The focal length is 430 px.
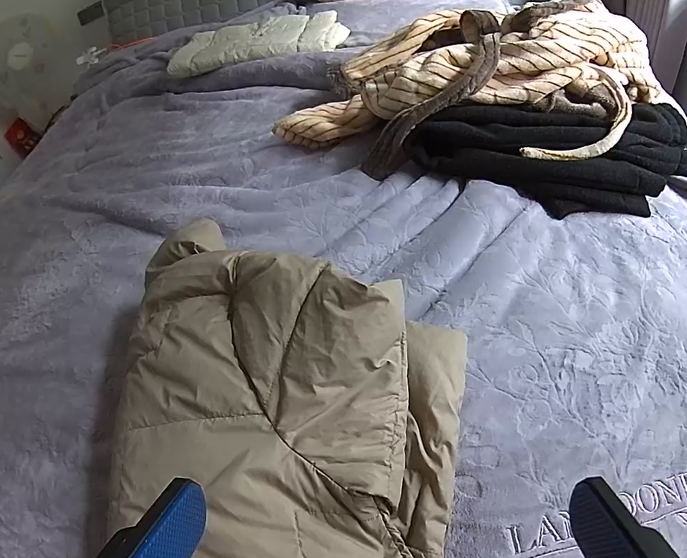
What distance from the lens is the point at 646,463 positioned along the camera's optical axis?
289 millimetres

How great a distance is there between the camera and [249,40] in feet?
3.36

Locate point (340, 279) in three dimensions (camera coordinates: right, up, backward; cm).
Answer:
(-0.2, 0.0, -30.2)

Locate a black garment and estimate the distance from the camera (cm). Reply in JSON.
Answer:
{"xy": [564, 174], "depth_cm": 52.4}

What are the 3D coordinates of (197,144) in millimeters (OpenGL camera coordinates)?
(-304, 287, -836)

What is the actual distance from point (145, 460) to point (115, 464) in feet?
0.13

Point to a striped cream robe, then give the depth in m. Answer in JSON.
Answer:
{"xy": [496, 62], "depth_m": 0.537}

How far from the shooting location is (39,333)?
0.55 metres

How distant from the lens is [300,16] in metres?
1.11

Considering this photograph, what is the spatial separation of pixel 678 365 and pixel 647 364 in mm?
40

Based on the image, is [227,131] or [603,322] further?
[227,131]

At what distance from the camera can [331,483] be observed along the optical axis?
25.8 centimetres

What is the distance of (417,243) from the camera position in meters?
0.52

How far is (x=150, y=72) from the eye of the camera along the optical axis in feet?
3.82

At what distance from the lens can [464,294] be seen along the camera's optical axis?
45.5cm

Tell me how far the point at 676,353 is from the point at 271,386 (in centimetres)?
40.4

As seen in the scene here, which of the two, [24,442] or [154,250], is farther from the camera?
[154,250]

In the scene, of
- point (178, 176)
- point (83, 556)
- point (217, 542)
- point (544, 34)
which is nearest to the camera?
point (217, 542)

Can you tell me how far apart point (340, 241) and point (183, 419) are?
1.057 feet
